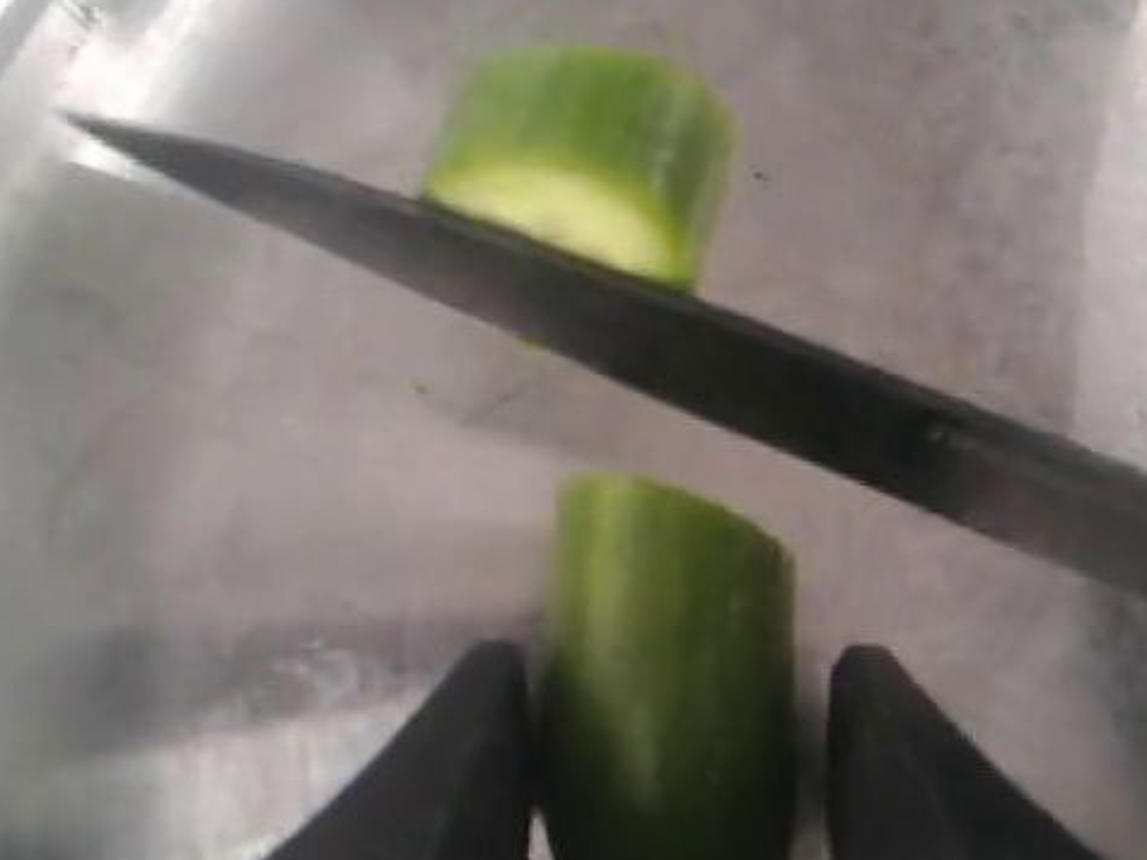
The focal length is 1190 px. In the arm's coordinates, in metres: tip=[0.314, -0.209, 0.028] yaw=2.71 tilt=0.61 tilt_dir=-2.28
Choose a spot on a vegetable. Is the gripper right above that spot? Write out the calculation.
Vegetable: pixel (670, 677)
Going straight down, the gripper lands at: (681, 735)
Gap right in the picture ≈ -0.005 m
Gap up in the picture ≈ 0.006 m
Picture right, in the arm's axes = (cos(yaw), sin(yaw)) = (cos(2.71), sin(2.71)) = (-0.908, 0.418)
Picture up, in the arm's axes = (-sin(yaw), cos(yaw)) = (-0.418, -0.908)
Move = gap right * picture right + gap up * picture up = -0.005 * (-0.908, 0.418) + 0.006 * (-0.418, -0.908) = (0.002, -0.008) m
Target = tip + move = (0.314, -0.209) + (0.002, -0.008) = (0.316, -0.217) m
Length of the move = sqrt(0.002^2 + (-0.008)^2) = 0.008 m
Lined up (within 0.02 m)? 0.008 < 0.02, so yes
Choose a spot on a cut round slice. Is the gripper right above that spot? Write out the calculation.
Cut round slice: pixel (595, 150)
Going straight down, the gripper lands at: (681, 735)
Gap right in the picture ≈ -0.012 m
Gap up in the picture ≈ 0.055 m
Picture right, in the arm's axes = (cos(yaw), sin(yaw)) = (cos(2.71), sin(2.71)) = (-0.908, 0.418)
Picture up, in the arm's axes = (-sin(yaw), cos(yaw)) = (-0.418, -0.908)
Move = gap right * picture right + gap up * picture up = -0.012 * (-0.908, 0.418) + 0.055 * (-0.418, -0.908) = (-0.012, -0.055) m
Target = tip + move = (0.314, -0.209) + (-0.012, -0.055) = (0.302, -0.264) m
Length of the move = sqrt((-0.012)^2 + (-0.055)^2) = 0.056 m
Lined up (within 0.02 m)? 0.056 >= 0.02, so no
